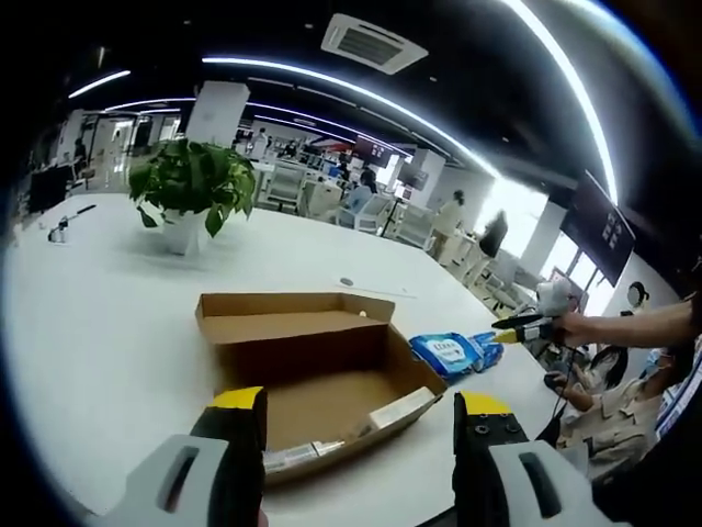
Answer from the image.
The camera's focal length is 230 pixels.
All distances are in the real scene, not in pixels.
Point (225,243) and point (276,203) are 2682 millimeters apart.
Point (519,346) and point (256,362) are 904 millimeters apart.
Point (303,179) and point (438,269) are 2482 millimeters apart.
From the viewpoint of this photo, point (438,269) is 1168 millimeters away.
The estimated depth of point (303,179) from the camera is 2855 millimeters.
